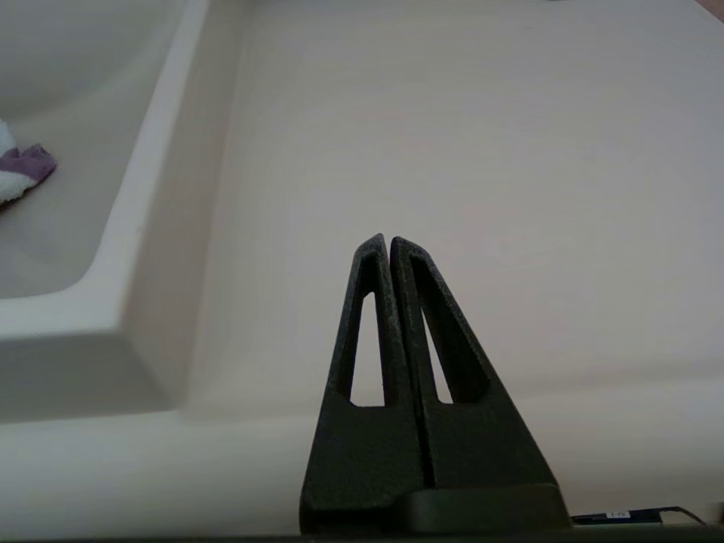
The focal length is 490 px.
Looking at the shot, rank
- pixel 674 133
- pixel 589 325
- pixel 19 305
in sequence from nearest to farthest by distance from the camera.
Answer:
pixel 19 305
pixel 589 325
pixel 674 133

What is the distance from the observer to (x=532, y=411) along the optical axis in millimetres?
178

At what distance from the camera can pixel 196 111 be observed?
243 mm

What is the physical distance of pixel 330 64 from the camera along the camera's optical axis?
348 mm

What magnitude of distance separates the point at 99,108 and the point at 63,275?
0.538ft

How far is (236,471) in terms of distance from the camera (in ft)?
0.561

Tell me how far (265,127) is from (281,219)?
84 millimetres

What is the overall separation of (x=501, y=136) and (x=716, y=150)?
120 millimetres

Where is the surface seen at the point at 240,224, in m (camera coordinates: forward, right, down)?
(0.259, -0.065, -0.025)

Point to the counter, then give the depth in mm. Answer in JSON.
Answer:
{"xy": [514, 151], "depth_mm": 284}

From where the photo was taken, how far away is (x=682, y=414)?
0.175 metres

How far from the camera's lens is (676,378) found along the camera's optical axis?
196 millimetres

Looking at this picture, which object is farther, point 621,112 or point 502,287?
point 621,112

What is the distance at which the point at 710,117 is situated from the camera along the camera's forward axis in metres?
0.294

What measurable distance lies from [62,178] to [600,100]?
36.0 cm

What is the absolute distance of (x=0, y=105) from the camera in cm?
37.6

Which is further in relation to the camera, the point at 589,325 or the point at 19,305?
the point at 589,325

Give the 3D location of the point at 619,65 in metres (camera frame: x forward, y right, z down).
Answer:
(0.332, 0.176, -0.141)
